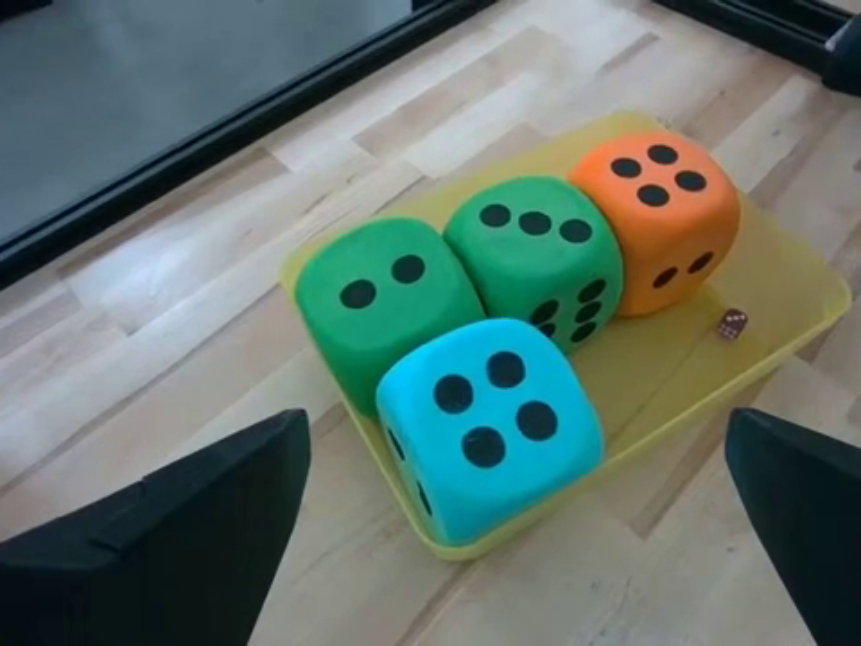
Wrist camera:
Question: Answer with one object name: which is farther from the gripper's fingertips, the yellow tray at column 662, row 370 or the teal die at column 490, row 424?
Answer: The yellow tray.

Question: Between the tiny dark red die at column 734, row 322 and the orange die at column 653, row 180, which object is the farther one from the gripper's fingertips?
Answer: The tiny dark red die.

